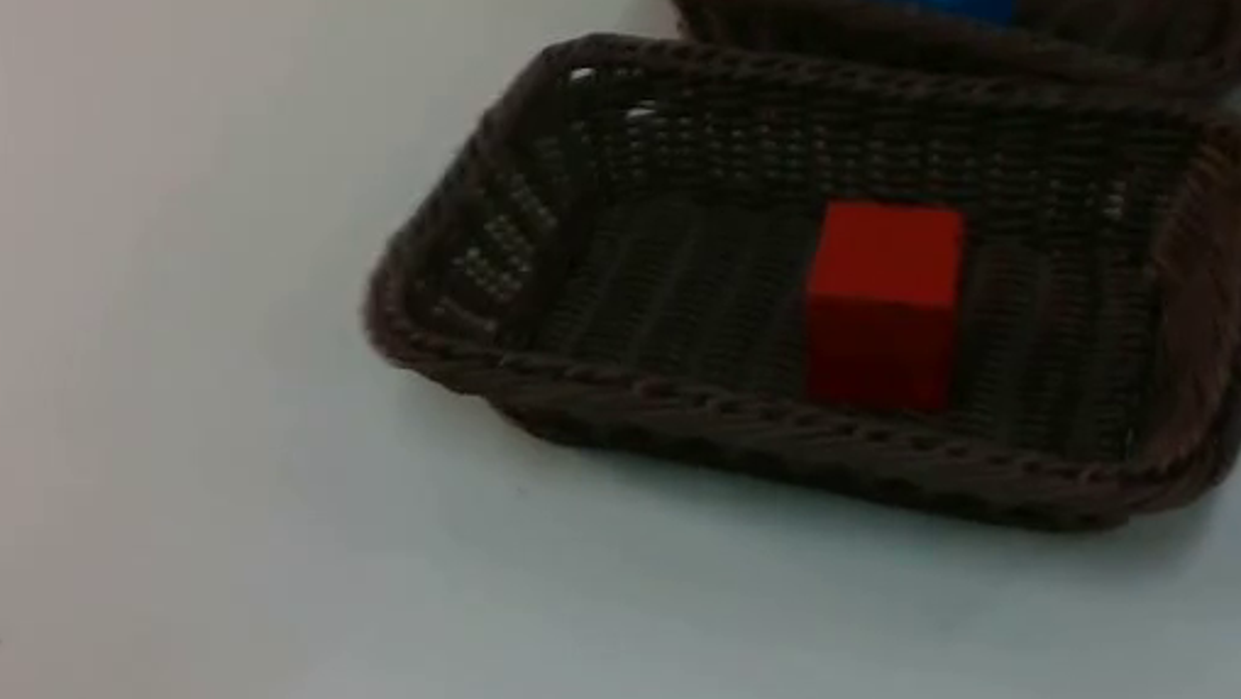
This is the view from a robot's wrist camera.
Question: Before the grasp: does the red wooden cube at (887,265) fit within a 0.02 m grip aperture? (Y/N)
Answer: N

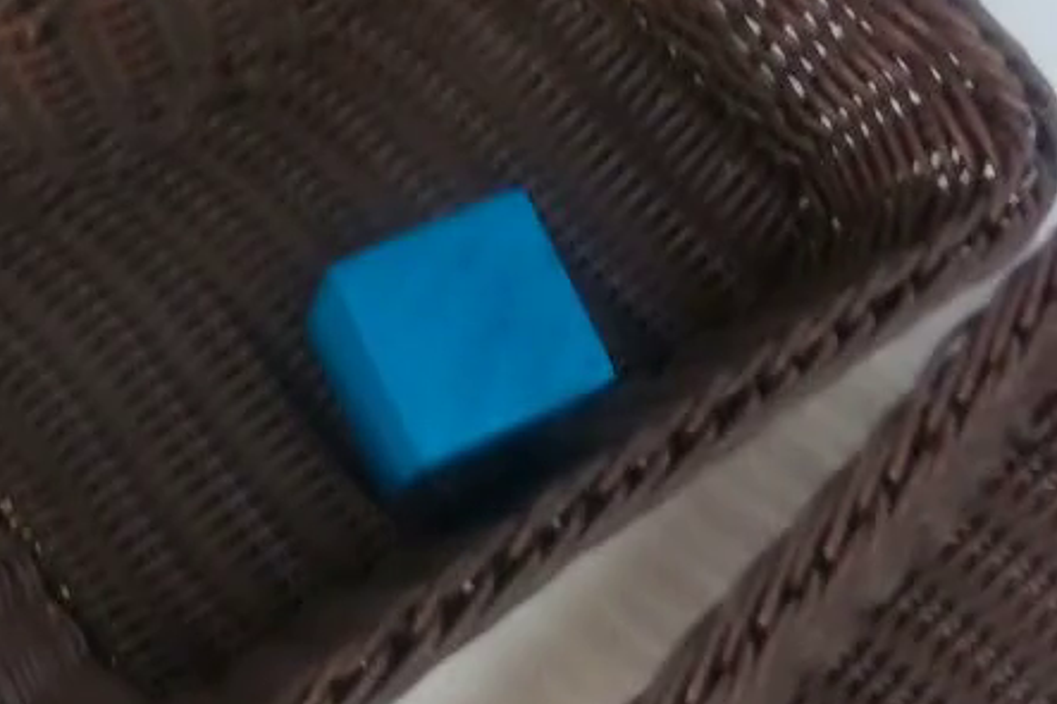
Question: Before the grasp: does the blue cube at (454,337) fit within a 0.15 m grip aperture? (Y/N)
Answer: Y

